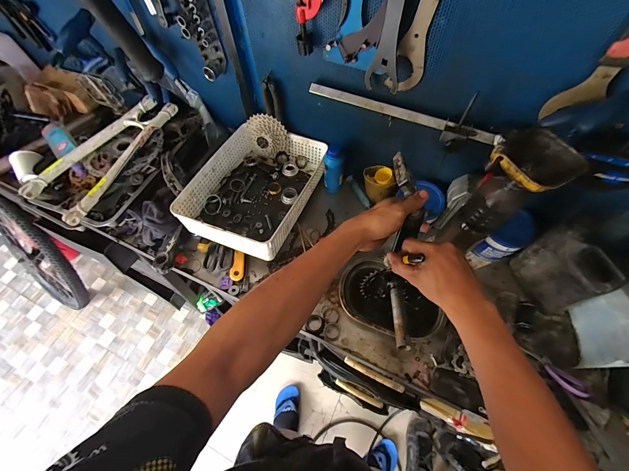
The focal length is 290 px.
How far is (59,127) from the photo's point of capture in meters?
0.718

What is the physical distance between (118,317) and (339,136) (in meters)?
1.461

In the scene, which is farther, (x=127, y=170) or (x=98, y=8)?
(x=127, y=170)

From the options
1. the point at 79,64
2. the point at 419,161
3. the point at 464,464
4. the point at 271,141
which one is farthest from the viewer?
the point at 464,464

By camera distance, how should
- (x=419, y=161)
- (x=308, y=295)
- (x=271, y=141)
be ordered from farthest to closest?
1. (x=271, y=141)
2. (x=419, y=161)
3. (x=308, y=295)

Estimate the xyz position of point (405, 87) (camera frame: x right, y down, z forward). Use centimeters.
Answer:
(16.5, -26.9, 51.9)

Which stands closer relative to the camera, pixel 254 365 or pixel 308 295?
pixel 254 365

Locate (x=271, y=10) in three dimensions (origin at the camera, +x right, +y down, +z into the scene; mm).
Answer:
(-79, -412, 524)

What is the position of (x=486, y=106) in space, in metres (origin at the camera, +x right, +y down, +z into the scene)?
(0.294, -0.220, 0.490)

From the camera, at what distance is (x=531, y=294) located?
59.8 centimetres

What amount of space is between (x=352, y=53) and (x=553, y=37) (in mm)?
288

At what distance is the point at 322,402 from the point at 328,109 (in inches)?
47.09

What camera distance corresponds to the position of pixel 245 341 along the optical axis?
12.36 inches

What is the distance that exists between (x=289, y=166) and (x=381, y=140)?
0.791 ft

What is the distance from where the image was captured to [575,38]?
389mm

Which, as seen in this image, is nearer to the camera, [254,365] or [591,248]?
[254,365]

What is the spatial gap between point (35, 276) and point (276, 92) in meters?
1.791

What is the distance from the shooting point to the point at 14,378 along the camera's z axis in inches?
53.48

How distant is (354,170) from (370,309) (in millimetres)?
355

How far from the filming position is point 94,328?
1.448m

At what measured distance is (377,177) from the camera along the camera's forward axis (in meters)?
0.680

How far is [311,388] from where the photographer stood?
129.4cm

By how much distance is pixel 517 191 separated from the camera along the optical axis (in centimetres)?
46.1
